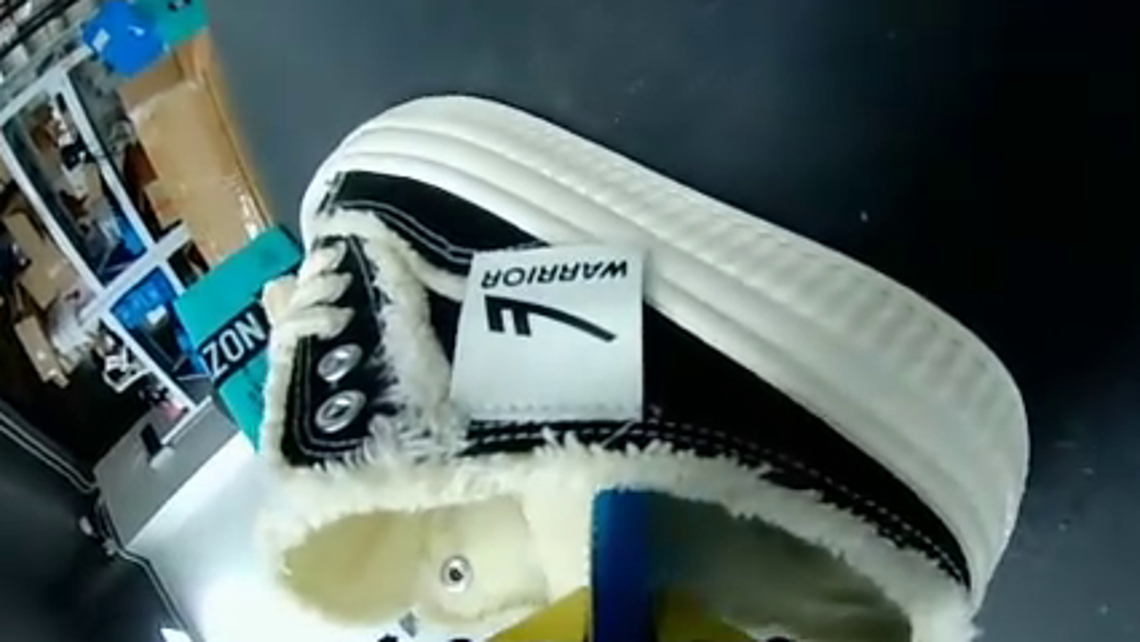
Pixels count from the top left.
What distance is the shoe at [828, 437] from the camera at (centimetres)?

8.8 cm

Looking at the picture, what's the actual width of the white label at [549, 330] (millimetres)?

35 mm

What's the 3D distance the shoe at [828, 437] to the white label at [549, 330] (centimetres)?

5.3 cm

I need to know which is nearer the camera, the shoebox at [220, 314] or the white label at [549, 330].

the white label

